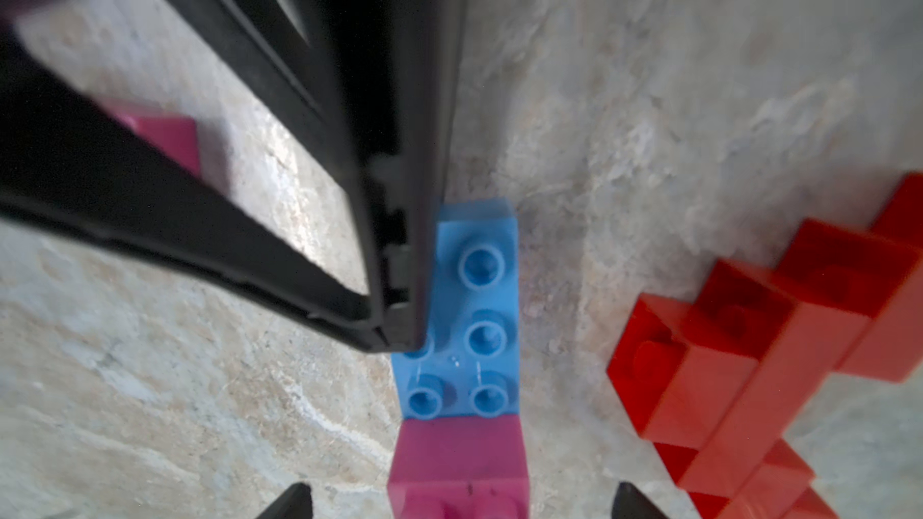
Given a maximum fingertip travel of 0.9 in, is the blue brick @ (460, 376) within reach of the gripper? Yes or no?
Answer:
no
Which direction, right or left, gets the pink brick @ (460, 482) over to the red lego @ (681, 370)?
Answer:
right
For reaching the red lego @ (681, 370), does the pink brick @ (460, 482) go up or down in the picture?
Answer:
up
